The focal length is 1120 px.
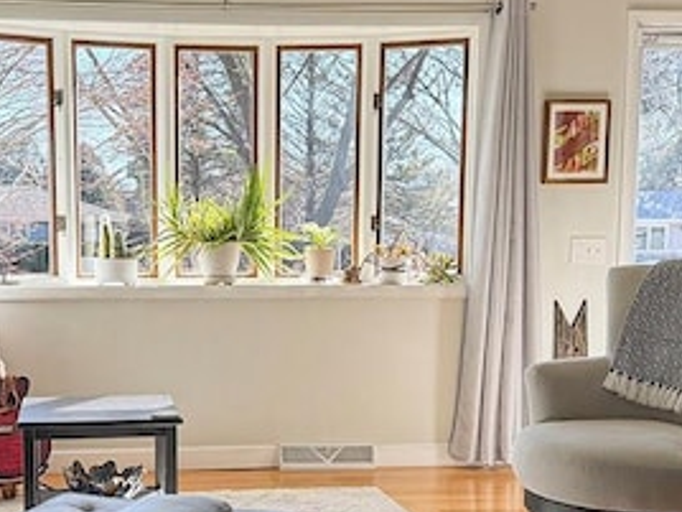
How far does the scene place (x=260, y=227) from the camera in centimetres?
537

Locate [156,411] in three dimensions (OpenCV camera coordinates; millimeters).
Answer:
(-620, 522, 3691)

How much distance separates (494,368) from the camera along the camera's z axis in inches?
211

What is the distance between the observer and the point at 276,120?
5575mm

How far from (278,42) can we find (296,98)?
0.28 metres

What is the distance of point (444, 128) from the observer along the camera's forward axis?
567cm

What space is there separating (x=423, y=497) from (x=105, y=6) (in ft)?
8.53

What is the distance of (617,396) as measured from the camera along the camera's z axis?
4.09 meters

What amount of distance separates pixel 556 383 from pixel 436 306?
1.45 m

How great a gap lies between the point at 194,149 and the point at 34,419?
2.19 meters

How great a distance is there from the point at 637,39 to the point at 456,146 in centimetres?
95

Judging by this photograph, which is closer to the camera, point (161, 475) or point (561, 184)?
point (161, 475)

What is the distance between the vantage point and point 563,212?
5.52 m

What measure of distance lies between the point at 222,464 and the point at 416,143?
1842 millimetres

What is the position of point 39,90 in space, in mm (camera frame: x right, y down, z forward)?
(-1437, -790, 5274)

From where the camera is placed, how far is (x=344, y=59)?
5.65m

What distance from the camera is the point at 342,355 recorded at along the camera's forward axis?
5.38 meters

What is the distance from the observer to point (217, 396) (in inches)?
207

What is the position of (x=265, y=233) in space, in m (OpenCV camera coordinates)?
(-0.36, -0.11, 5.38)

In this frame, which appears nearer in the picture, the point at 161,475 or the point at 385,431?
the point at 161,475
